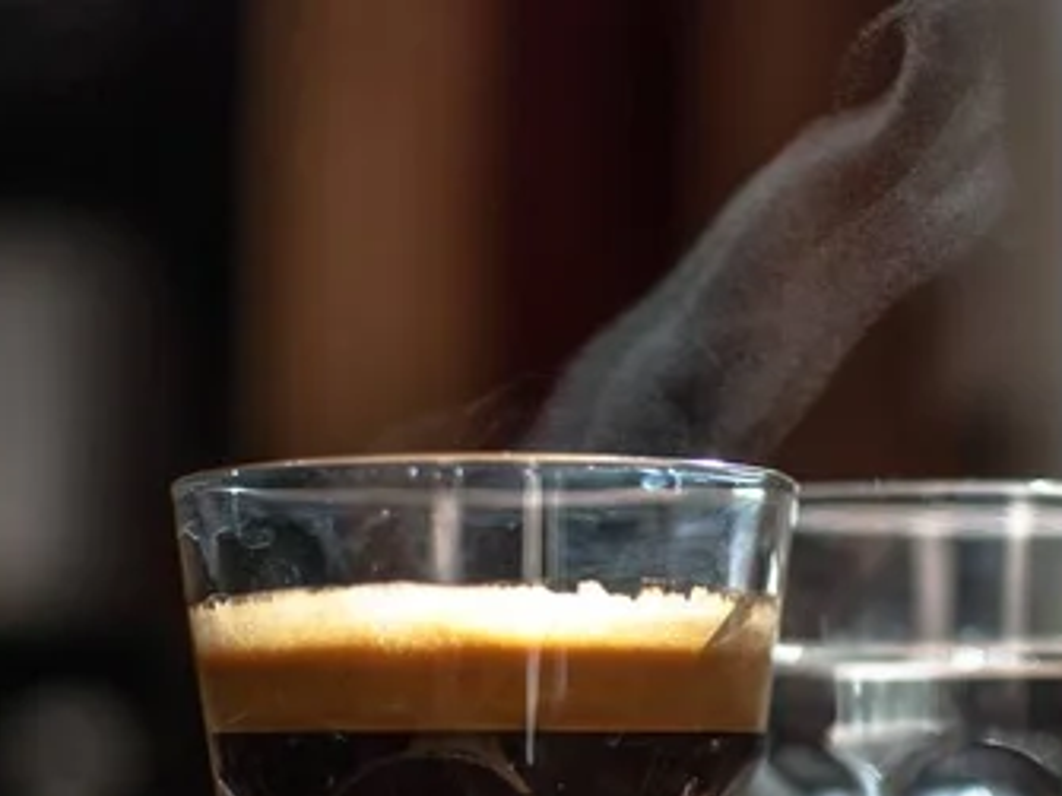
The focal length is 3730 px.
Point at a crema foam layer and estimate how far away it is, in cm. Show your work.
Location: (483, 661)
Edge pixels: (198, 661), (768, 661)
Span in the image = 768 - 198 = 570 px
Physical span ≈ 6.5 cm
Depth = focal length × physical span / span in the image = 3730 × 6.5 / 570 = 42.5 cm
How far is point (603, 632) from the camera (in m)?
0.42
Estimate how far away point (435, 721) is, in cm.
42.3
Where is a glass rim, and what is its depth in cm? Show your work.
Location: (489, 464)
Edge pixels: (172, 483), (787, 477)
Span in the image = √((787 - 172)² + (483 - 477)²) = 615 px
Physical span ≈ 7.1 cm
Depth = focal length × physical span / span in the image = 3730 × 7.1 / 615 = 43.1 cm
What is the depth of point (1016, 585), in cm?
51.9
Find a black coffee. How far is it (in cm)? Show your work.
Location: (480, 791)
Edge pixels: (220, 784), (740, 784)
Span in the image = 740 - 220 = 520 px
Physical span ≈ 6.0 cm
Depth = focal length × physical span / span in the image = 3730 × 6.0 / 520 = 43.0 cm
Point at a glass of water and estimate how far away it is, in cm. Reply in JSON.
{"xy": [984, 781], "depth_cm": 50.4}
